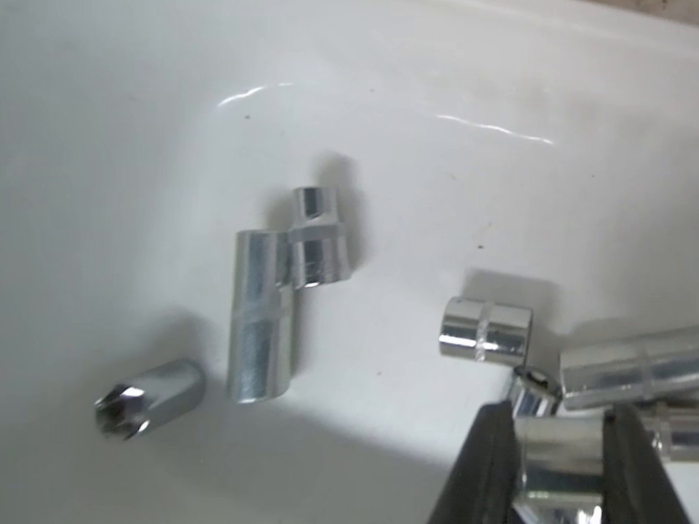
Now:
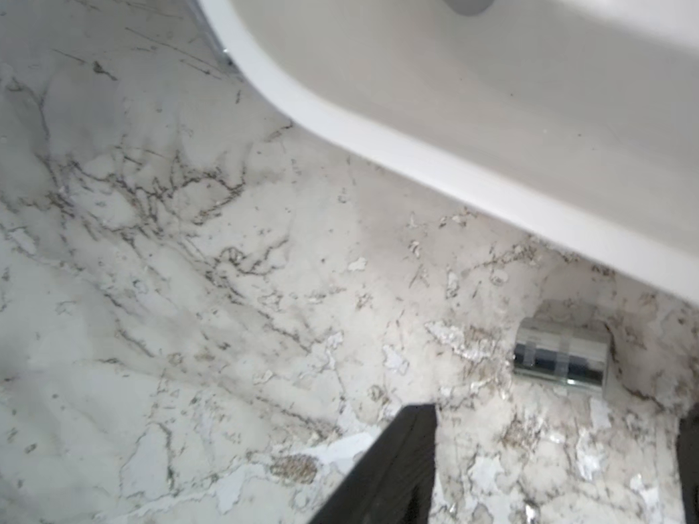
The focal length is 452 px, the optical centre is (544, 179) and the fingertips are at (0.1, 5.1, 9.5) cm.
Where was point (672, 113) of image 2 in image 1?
[353, 496]
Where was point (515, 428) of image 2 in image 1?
out of view
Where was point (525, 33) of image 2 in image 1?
[227, 432]
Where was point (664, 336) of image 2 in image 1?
out of view
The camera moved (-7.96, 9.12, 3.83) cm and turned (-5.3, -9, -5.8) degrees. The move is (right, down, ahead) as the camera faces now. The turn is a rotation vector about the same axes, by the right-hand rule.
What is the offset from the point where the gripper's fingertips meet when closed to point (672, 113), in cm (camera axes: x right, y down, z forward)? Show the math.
Match in image 1: (353, 496)
Lens distortion: small, but non-square pixels can throw off triangulation
Depth ~ 12.2 cm
Right of the camera = (x - centre x) * depth / focal length = (672 - 544) * 12.2 / 452 = 3.5 cm
Down from the camera = (y - centre y) * depth / focal length = (113 - 179) * 12.2 / 452 = -1.8 cm
From the fingertips = (right, down, depth) - fingertips = (3.5, -1.8, 12.2) - (0.1, 5.1, 9.5) = (3.4, -6.9, 2.7) cm
Between the fingers? no
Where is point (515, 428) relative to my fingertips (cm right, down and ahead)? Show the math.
Match in image 1: out of view, so can't triangulate
Depth ~ 13.4 cm
Right of the camera ~ -0.9 cm
Down from the camera ~ 6.9 cm
From the fingertips = (right, down, depth) - fingertips = (-0.9, 6.9, 13.4) - (0.1, 5.1, 9.5) = (-1.0, 1.8, 3.9) cm
Between the fingers? no
